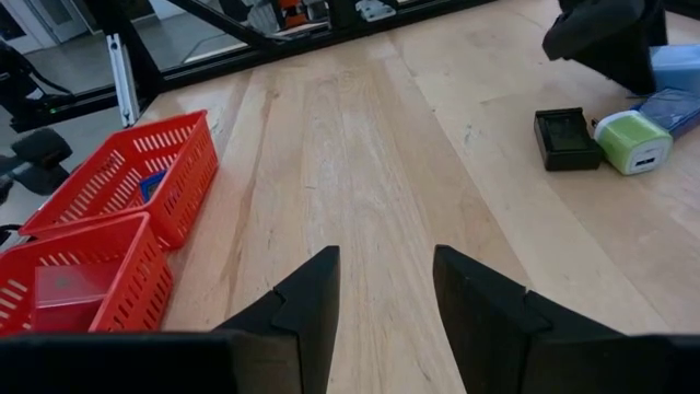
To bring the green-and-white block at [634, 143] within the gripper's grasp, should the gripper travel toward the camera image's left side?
no
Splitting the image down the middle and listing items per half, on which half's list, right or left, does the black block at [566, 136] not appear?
left
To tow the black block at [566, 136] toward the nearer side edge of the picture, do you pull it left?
no
